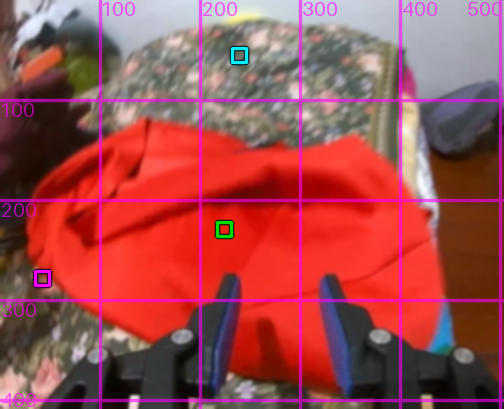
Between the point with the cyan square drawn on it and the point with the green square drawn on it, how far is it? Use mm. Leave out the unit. 520
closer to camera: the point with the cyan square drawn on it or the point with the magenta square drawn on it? point with the magenta square drawn on it
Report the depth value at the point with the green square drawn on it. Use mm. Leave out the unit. 224
